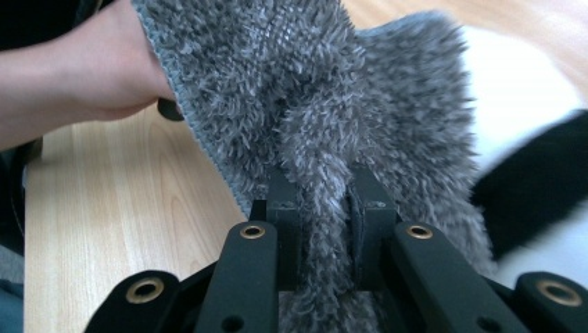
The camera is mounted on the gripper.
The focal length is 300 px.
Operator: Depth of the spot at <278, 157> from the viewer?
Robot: 9 cm
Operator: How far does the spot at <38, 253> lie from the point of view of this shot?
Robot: 24 cm
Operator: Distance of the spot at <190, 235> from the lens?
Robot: 23 cm
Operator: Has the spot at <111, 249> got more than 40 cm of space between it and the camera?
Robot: No
